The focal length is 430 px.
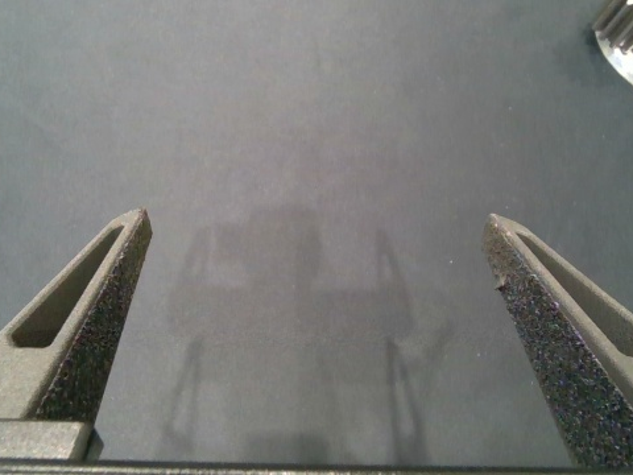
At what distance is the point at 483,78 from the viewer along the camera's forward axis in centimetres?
31.0

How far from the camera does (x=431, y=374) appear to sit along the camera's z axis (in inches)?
8.93

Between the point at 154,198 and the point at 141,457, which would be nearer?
the point at 141,457

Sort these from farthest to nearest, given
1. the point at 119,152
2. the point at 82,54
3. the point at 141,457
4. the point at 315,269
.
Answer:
the point at 82,54, the point at 119,152, the point at 315,269, the point at 141,457

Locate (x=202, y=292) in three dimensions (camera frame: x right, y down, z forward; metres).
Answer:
(-0.064, 0.030, 0.233)

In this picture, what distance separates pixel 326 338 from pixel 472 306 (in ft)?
0.27

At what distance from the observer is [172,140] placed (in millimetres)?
270

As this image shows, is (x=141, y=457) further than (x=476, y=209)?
No

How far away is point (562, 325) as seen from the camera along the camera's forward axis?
9.3 cm

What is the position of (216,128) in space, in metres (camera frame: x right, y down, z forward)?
(-0.066, -0.071, 0.276)

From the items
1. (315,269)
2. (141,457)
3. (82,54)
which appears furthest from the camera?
(82,54)

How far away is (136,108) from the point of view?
27.8 cm

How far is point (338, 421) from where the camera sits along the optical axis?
214 mm

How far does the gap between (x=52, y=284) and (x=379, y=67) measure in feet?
0.90

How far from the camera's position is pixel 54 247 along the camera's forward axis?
23.5 cm

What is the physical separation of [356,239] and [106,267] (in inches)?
6.88

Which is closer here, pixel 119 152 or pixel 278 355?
pixel 278 355

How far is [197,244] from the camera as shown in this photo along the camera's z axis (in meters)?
0.24

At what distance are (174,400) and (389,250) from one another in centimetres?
14.2

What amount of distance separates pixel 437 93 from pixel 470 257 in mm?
121

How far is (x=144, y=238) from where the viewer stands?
0.12m

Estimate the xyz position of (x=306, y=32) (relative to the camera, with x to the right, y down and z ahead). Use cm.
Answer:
(-0.8, -15.2, 31.6)

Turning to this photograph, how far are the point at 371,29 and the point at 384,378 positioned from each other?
0.812 ft
